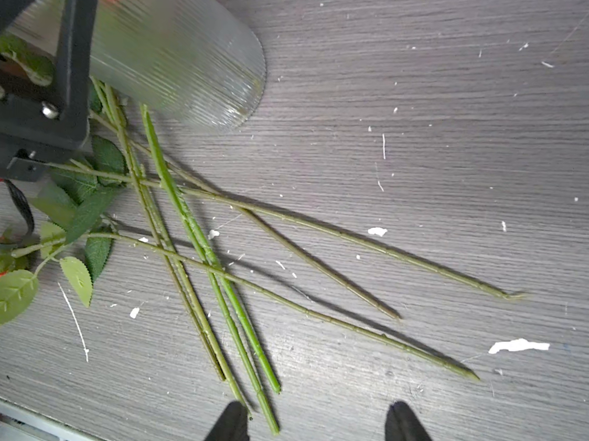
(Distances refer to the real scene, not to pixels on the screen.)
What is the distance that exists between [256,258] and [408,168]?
135mm

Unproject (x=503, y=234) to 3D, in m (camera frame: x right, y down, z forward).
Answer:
(0.136, 0.009, 0.217)

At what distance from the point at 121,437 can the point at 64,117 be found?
0.946ft

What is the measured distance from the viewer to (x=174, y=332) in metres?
0.314

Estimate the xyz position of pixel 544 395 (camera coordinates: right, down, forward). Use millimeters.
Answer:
(157, 102, 207)

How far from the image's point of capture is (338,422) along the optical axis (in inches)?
10.17

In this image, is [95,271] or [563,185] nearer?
[563,185]

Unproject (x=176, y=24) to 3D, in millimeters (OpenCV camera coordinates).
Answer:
(-64, -102, 199)

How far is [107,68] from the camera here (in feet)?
0.633

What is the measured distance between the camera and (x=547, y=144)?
0.681ft

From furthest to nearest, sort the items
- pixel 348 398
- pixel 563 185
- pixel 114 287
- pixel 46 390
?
pixel 46 390
pixel 114 287
pixel 348 398
pixel 563 185

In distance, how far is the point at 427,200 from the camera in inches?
9.25

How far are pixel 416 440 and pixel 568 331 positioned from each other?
19.3cm

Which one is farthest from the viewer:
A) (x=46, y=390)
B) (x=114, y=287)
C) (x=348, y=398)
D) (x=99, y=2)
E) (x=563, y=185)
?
(x=46, y=390)

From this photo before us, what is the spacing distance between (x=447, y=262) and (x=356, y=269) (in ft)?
0.207

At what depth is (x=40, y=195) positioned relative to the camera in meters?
0.363

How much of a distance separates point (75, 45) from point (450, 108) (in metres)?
0.212

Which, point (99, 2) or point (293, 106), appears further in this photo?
point (293, 106)

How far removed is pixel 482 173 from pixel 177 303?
0.854 feet

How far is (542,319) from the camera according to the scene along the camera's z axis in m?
0.208

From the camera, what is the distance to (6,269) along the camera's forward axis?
1.151 ft

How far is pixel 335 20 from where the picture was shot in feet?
0.855

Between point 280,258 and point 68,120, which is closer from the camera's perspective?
point 68,120
